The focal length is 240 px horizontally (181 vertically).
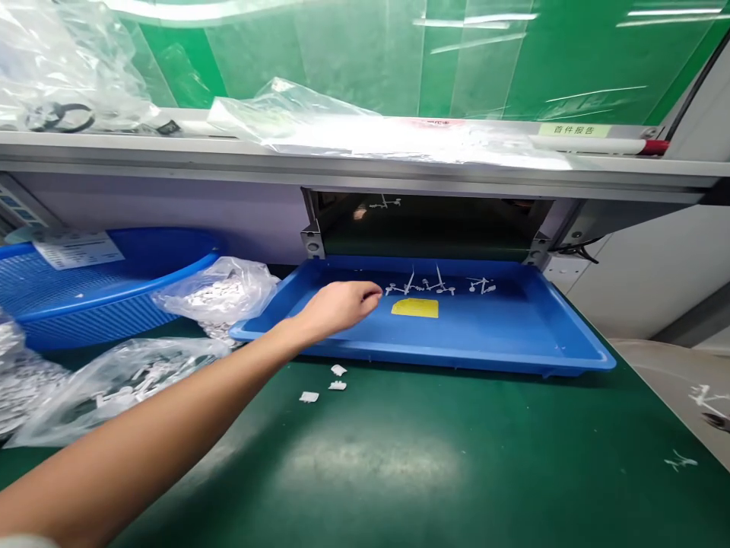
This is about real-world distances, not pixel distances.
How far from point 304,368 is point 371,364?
10.5 centimetres

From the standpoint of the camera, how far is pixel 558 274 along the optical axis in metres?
0.504

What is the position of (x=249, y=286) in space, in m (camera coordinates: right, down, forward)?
(-0.174, 0.026, 0.410)

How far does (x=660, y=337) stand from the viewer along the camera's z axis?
760 mm

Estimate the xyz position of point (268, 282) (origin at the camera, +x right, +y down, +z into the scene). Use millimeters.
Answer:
(-159, 19, 443)

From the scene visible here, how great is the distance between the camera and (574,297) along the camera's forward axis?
124.2cm

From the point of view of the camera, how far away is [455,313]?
0.493 metres

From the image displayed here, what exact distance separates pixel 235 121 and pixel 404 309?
1.443 feet

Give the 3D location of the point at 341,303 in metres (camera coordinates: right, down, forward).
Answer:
(-0.027, 0.050, 0.313)

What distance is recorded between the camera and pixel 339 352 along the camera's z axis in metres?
0.376

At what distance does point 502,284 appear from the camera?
567 millimetres

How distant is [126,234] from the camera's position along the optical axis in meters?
0.657

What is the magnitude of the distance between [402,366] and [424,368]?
0.035m

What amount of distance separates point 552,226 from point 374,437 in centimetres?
61.7

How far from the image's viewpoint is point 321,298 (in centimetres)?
32.6

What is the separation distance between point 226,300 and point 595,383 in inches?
25.16

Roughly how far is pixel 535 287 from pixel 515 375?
269 millimetres

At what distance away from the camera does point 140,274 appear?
71.9 centimetres
